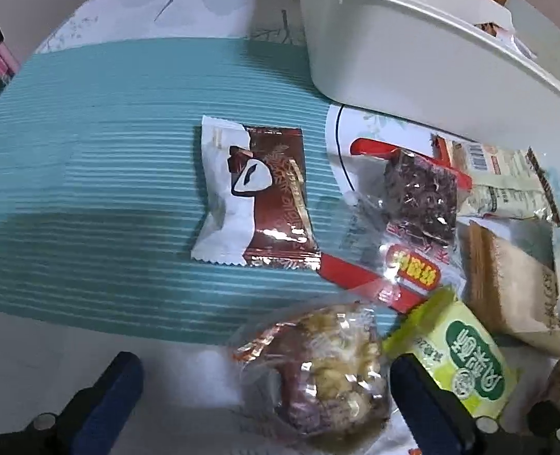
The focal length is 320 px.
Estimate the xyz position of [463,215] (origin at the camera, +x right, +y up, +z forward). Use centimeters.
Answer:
(10.8, 1.0, 16.6)

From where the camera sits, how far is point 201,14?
0.246 meters

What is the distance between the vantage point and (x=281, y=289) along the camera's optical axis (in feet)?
0.427

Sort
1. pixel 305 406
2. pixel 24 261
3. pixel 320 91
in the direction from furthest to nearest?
1. pixel 320 91
2. pixel 24 261
3. pixel 305 406

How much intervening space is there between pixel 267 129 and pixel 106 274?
0.108m

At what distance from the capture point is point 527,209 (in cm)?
15.0

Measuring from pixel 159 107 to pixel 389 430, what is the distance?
8.14 inches

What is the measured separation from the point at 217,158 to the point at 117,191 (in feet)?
0.172

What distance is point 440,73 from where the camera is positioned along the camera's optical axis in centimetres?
15.7

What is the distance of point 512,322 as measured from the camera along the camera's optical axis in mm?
125

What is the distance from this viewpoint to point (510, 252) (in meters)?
0.147

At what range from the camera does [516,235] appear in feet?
0.567

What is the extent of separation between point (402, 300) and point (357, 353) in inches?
1.91

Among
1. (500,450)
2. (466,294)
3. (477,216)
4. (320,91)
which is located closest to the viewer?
(500,450)

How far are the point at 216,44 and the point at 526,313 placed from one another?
273 millimetres

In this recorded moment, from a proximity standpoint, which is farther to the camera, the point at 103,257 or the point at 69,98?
the point at 69,98

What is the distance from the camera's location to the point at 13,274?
4.43 inches

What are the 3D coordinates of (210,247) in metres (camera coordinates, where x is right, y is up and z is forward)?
(-0.027, -0.008, 0.121)

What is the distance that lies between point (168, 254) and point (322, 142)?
104mm

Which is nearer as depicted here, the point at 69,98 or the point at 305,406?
the point at 305,406

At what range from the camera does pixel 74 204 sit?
0.442 ft

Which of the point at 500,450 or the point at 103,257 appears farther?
the point at 103,257

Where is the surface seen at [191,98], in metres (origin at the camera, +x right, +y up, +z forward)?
(-0.053, 0.081, 0.180)
